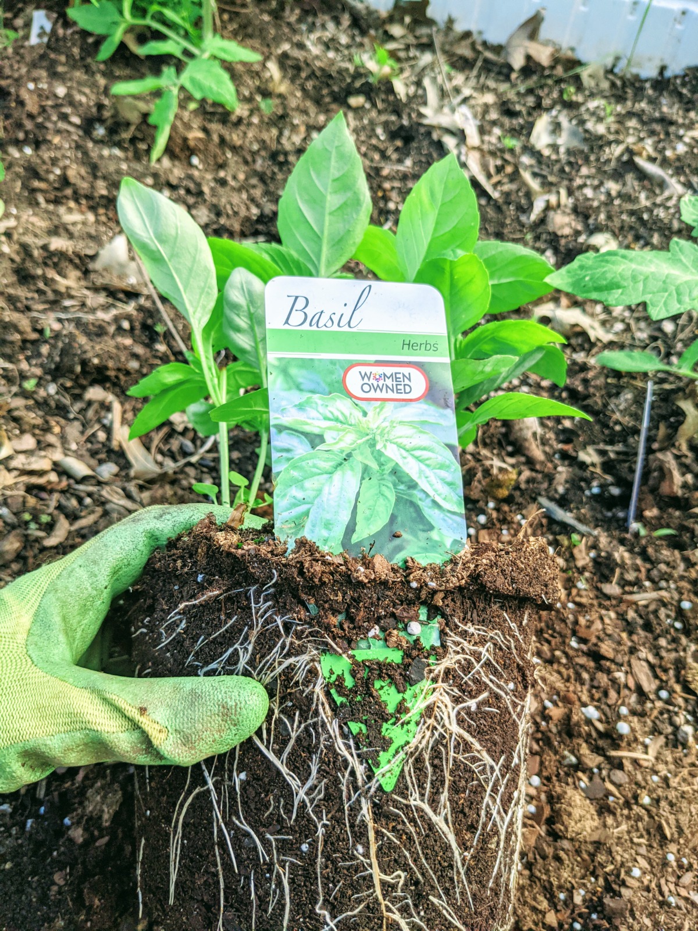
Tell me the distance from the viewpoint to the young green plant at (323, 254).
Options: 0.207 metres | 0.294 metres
0.294 metres
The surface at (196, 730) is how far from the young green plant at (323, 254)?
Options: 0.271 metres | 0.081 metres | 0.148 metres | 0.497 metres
0.148 metres
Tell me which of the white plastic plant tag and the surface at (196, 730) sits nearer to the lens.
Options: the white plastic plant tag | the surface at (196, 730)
the surface at (196, 730)
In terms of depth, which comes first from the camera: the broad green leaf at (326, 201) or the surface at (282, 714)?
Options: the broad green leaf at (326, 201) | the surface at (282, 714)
the surface at (282, 714)
